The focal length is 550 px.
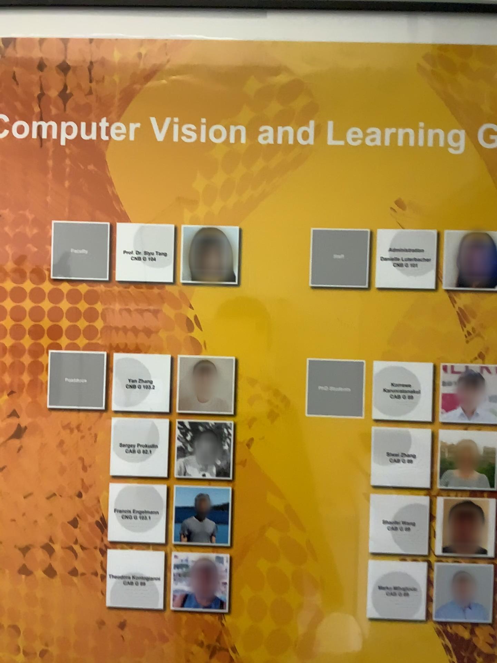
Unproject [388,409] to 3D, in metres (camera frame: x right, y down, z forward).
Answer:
(0.18, 0.11, 0.71)

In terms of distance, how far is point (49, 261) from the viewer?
0.73m

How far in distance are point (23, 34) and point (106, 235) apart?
0.95 feet

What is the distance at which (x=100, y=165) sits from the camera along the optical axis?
72 cm

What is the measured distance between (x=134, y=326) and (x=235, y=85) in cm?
34

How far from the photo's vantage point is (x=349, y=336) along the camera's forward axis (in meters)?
0.71

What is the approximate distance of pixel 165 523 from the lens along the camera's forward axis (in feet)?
2.37

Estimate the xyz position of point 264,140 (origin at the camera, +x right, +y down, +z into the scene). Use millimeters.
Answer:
(21, -239, 717)

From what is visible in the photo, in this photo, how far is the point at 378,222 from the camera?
28.1 inches

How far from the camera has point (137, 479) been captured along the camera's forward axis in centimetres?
72

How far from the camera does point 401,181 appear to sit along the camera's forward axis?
712mm

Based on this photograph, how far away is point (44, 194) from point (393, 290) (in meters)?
0.47

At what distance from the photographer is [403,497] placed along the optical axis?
712mm

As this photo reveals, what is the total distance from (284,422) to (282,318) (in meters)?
0.13

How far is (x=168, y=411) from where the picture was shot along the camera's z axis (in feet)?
2.37

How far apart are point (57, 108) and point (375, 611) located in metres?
0.78

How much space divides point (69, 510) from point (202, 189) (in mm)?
454

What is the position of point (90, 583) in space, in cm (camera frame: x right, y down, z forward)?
(-21, 34, 72)
